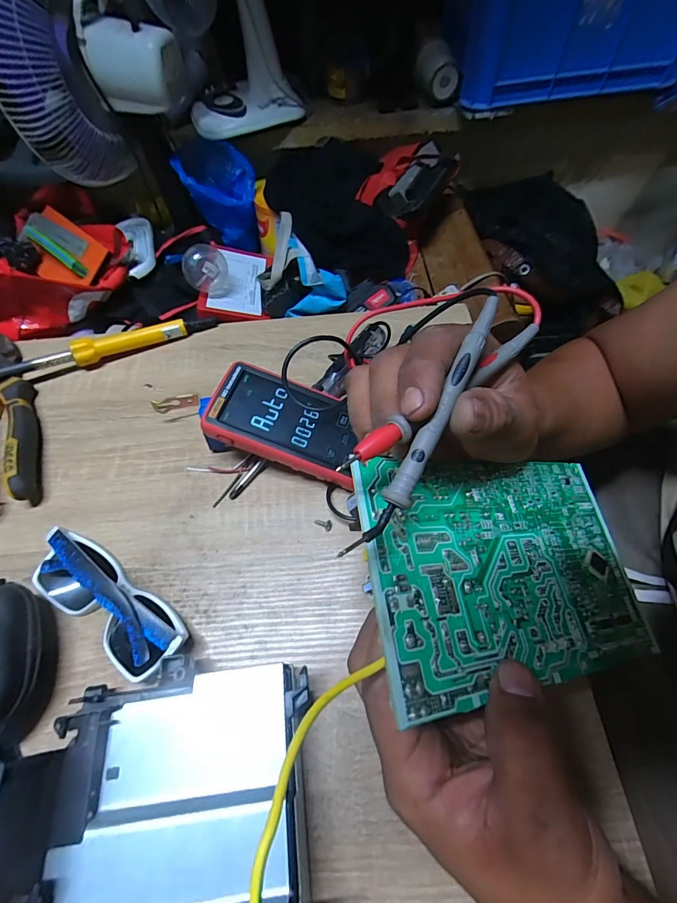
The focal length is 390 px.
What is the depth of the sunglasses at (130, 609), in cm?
29.0
